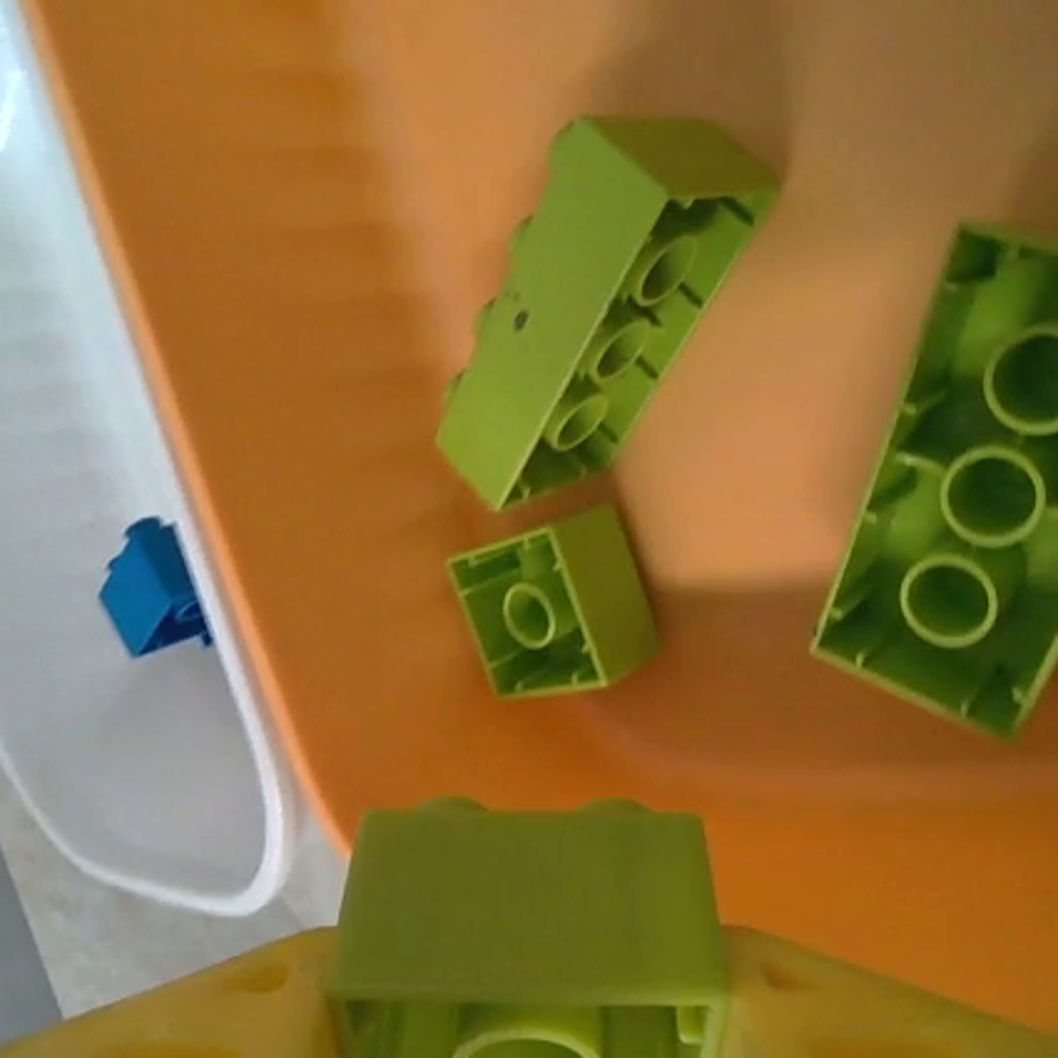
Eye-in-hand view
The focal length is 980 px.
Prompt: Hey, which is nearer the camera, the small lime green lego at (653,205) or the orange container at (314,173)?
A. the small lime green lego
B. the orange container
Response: A. the small lime green lego

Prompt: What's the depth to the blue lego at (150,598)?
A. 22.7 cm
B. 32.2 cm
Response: A. 22.7 cm

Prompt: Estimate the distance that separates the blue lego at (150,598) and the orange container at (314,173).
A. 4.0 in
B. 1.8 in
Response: A. 4.0 in

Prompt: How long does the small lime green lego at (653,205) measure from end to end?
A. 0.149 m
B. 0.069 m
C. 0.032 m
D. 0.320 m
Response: B. 0.069 m

